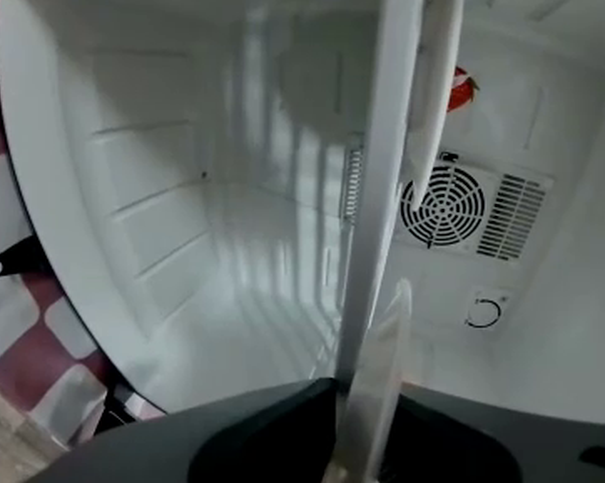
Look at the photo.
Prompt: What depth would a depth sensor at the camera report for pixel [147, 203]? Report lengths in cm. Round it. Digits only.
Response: 21

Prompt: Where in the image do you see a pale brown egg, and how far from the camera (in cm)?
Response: Not in view.

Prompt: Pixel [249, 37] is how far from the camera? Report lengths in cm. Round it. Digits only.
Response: 22

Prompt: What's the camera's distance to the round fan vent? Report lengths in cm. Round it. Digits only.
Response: 21

